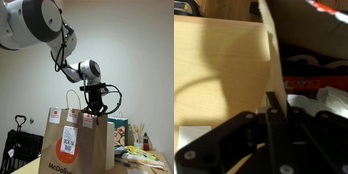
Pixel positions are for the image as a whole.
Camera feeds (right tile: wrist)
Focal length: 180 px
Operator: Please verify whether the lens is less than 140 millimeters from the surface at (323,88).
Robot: No.
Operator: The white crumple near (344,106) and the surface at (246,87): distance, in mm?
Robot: 287
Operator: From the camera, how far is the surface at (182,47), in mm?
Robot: 506
